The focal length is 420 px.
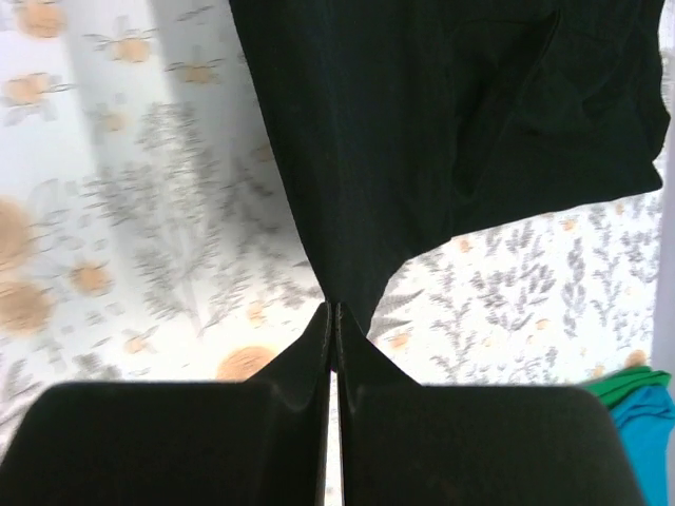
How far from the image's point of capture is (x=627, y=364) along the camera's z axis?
0.472m

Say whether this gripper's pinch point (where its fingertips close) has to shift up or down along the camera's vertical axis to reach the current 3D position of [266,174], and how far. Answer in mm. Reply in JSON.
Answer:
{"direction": "up", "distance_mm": 73}

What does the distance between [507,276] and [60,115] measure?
35.1 cm

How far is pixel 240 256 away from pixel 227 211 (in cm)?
3.1

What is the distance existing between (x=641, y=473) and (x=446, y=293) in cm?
33.0

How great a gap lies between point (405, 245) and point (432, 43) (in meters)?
0.145

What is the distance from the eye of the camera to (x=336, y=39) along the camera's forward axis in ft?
0.860

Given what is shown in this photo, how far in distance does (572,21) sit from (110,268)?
1.283ft

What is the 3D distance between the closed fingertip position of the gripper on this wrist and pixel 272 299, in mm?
144

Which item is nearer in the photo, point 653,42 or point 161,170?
point 161,170

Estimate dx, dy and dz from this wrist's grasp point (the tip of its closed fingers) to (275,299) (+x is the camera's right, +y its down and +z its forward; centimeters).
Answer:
(-4.1, 1.0, 13.8)

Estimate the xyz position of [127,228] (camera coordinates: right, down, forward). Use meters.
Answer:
(-0.124, -0.017, 0.242)

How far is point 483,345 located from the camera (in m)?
0.374

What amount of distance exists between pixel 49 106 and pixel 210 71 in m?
0.088

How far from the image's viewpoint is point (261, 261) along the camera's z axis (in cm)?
27.8

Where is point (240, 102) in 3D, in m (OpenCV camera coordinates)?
(-0.060, -0.096, 0.257)

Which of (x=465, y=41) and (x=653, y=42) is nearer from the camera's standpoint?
(x=465, y=41)

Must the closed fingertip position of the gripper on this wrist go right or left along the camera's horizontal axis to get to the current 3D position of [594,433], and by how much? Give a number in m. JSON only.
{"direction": "right", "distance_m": 0.021}

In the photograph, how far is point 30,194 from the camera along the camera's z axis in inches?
8.69

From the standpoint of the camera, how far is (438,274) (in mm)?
341

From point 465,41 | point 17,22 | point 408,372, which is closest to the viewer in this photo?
point 17,22

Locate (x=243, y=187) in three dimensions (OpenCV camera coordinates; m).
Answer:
(-0.061, -0.045, 0.265)

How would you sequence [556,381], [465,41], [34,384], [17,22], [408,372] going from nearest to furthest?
[17,22]
[34,384]
[465,41]
[408,372]
[556,381]

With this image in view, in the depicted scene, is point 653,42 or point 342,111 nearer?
point 342,111

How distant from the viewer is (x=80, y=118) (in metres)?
0.224

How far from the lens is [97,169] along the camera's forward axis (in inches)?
9.11

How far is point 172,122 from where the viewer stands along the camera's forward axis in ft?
0.797
